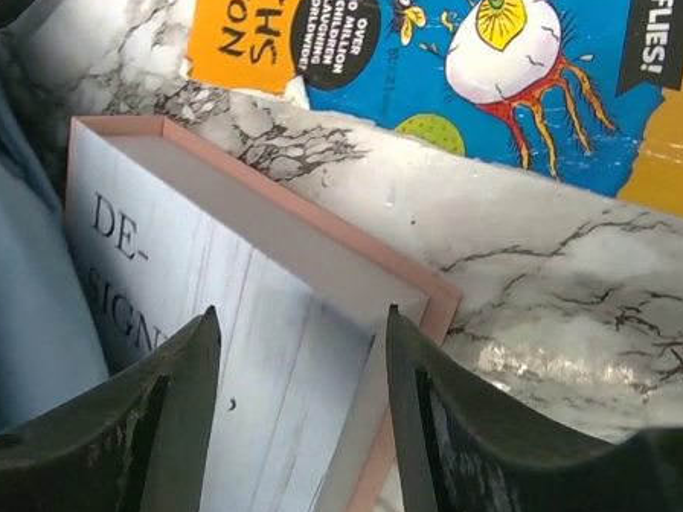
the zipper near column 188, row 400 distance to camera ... Not in this picture.
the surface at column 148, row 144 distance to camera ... 0.228 m.
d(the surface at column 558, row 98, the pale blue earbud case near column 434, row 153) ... Pale blue earbud case not found.
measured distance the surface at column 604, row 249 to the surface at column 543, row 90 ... 0.048 m.
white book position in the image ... column 215, row 264
